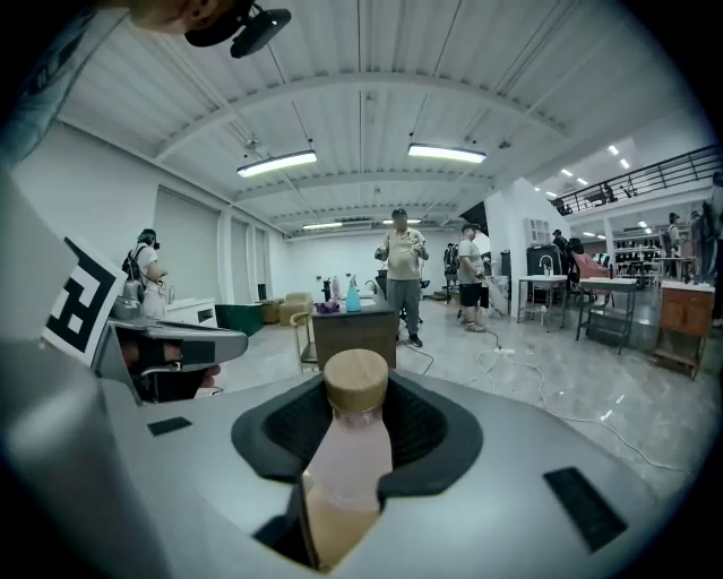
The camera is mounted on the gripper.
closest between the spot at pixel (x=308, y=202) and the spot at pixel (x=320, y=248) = spot at pixel (x=308, y=202)
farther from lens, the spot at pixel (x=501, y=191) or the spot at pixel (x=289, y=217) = spot at pixel (x=289, y=217)
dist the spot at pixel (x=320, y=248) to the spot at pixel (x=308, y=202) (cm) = 143
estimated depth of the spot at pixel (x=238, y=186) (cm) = 249
